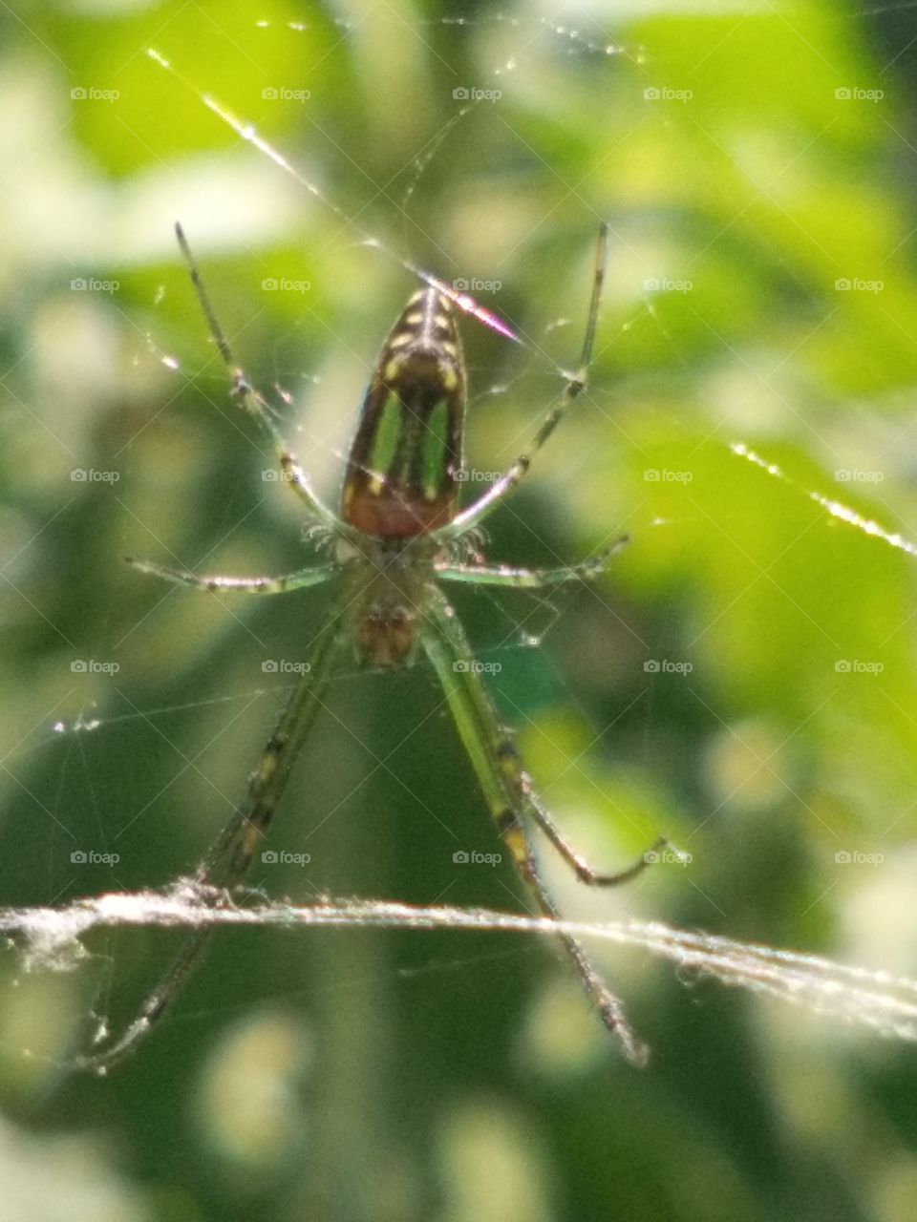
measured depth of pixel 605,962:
6.1 centimeters
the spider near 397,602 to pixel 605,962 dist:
1.4 centimeters
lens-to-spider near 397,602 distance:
6.4 centimeters
